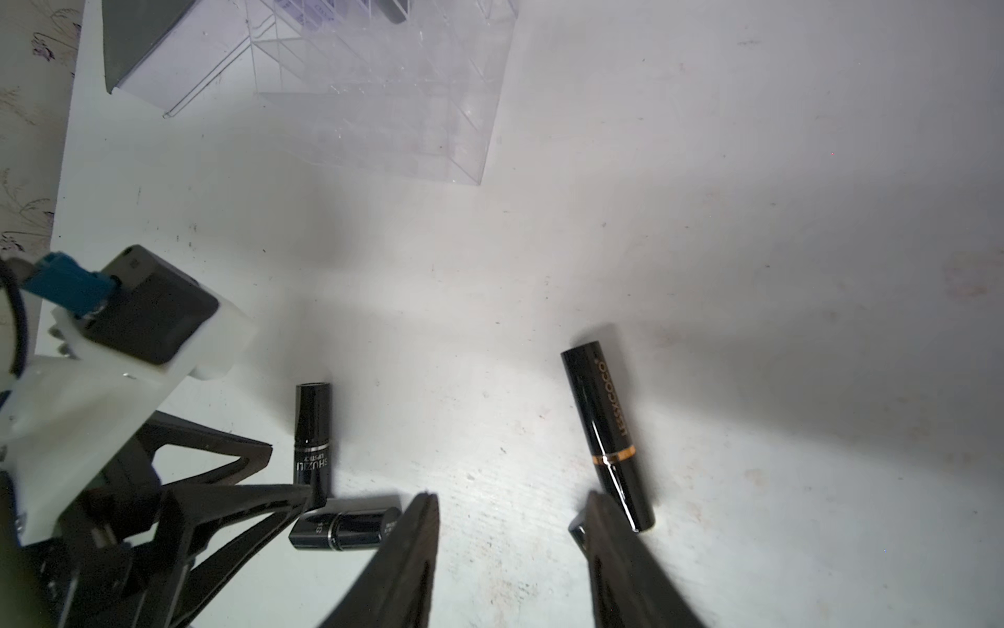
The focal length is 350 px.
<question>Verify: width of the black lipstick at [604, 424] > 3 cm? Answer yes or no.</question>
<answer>no</answer>
